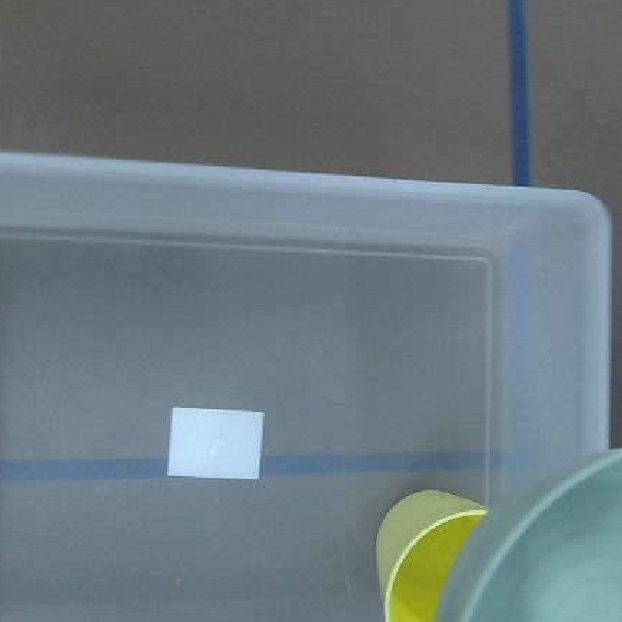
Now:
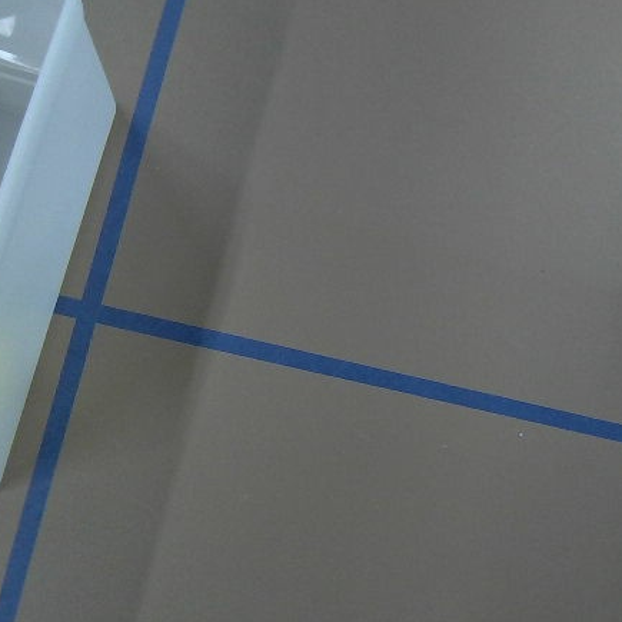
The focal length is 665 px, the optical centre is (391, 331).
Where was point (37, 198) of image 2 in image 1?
[567, 402]
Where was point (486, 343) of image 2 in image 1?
out of view
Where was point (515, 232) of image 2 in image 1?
out of view
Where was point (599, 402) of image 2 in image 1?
out of view
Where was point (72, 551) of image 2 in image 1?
out of view
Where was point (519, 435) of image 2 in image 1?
out of view
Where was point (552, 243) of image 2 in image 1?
out of view
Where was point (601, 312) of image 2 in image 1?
out of view
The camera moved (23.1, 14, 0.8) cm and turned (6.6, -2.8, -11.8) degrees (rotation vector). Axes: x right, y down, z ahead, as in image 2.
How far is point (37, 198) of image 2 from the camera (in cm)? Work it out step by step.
Same point in image 1: (567, 402)
Lens distortion: small
With the camera's turn undone = (567, 402) rotated by (-6.6, 2.8, 11.8) degrees = (579, 521)
Shift in x = 579 - 37 = 542 px
Pixels from centre = 579 - 391 = 188 px
Depth = (focal length × move right - pixels from centre × move ahead) / shift = (665 × 23.1 - 188 × 0.8) / 542 = (15361.5 - 150.4) / 542 = 15211.1 / 542 = 28.1 cm
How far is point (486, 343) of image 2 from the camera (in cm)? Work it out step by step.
Same point in image 1: out of view, so can't triangulate
Estimated depth ≈ 37.6 cm
